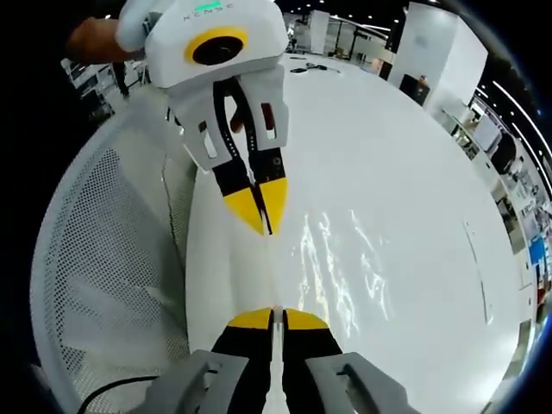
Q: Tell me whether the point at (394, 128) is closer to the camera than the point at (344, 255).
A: no
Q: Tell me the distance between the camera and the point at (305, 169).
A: approximately 28.7 centimeters
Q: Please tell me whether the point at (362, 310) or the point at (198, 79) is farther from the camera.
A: the point at (362, 310)
